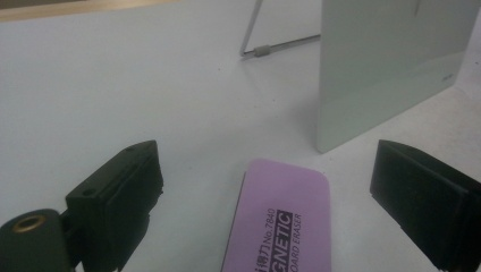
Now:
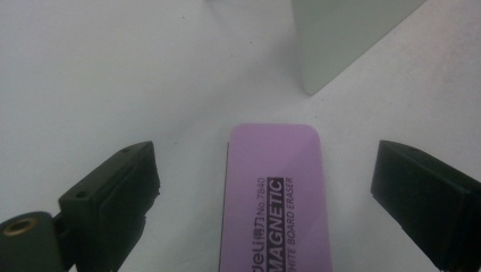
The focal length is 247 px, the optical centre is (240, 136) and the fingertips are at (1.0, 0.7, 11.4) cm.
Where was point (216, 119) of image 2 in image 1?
[231, 155]
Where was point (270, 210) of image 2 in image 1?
[277, 241]
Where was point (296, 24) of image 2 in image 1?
[321, 88]
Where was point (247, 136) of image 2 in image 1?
[264, 169]
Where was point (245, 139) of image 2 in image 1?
[261, 171]
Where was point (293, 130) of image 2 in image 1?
[306, 173]
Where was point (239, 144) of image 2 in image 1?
[255, 174]
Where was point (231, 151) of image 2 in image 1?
[247, 179]
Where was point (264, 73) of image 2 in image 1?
[282, 126]
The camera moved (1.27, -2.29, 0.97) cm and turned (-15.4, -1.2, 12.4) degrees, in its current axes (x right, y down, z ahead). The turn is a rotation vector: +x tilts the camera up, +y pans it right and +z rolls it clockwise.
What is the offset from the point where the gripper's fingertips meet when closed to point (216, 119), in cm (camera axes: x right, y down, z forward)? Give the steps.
Match in image 1: (231, 155)
Lens distortion: small
With the camera's turn undone = (231, 155) rotated by (15.4, 1.2, -12.4) degrees = (233, 89)
Shift in y = 89 - 119 = -30 px
Pixels from centre = 89 - 136 = -47 px
Depth = (focal length * move down - pixels from centre * move ahead) / shift = (247 * (-2.29) - (-47) * 0.97) / (-30) = (-565.63 - (-45.59)) / (-30) = -520.04 / (-30) = 17.3 cm
Right of the camera = (x - centre x) * depth / focal length = (216 - 240) * 17.3 / 247 = -1.7 cm
Down from the camera = (y - centre y) * depth / focal length = (119 - 136) * 17.3 / 247 = -1.2 cm
From the fingertips = (right, down, depth) - fingertips = (-1.7, -1.2, 17.3) - (1.0, 0.7, 11.4) = (-2.7, -1.9, 5.9) cm
Between the fingers? no
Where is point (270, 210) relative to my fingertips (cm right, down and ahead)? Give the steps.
Match in image 1: (277, 241)
Lens distortion: small
With the camera's turn undone = (277, 241) rotated by (15.4, 1.2, -12.4) degrees = (293, 160)
Shift in y = 160 - 210 = -50 px
Pixels from centre = 160 - 136 = 24 px
Depth = (focal length * move down - pixels from centre * move ahead) / shift = (247 * (-2.29) - 24 * 0.97) / (-50) = (-565.63 - 23.28) / (-50) = -588.91 / (-50) = 11.8 cm
Right of the camera = (x - centre x) * depth / focal length = (270 - 240) * 11.8 / 247 = 1.4 cm
Down from the camera = (y - centre y) * depth / focal length = (210 - 136) * 11.8 / 247 = 3.5 cm
From the fingertips = (right, down, depth) - fingertips = (1.4, 3.5, 11.8) - (1.0, 0.7, 11.4) = (0.4, 2.8, 0.4) cm
Between the fingers? no
